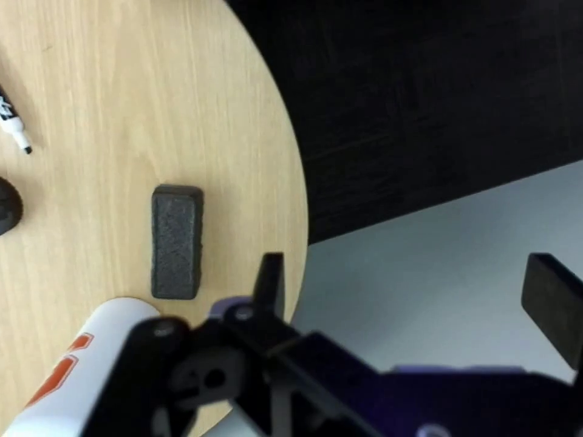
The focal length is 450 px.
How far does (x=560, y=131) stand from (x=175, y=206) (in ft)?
4.122

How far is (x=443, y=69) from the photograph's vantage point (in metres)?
1.225

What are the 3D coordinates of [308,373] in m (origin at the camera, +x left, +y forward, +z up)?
(-0.003, 0.086, -0.030)

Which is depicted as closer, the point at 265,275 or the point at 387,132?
the point at 265,275

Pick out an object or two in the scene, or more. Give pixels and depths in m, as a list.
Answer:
- white bottle (79, 376): 0.402 m
- duster (176, 242): 0.488 m

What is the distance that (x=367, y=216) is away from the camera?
1340 mm

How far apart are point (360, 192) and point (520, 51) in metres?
0.598

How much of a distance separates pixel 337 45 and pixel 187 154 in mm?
845

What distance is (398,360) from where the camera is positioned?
71.6 cm

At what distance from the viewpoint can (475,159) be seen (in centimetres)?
129.9

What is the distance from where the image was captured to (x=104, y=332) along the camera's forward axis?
47.0cm

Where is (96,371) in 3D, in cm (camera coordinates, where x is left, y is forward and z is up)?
(17.5, 41.2, -13.8)

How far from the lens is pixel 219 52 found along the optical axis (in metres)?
0.460

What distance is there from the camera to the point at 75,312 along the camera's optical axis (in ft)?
1.778

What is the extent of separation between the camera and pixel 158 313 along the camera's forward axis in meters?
0.544

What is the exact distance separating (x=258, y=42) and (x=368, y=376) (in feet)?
3.984

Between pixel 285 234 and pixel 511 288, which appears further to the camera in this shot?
pixel 511 288

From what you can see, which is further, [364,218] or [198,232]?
[364,218]
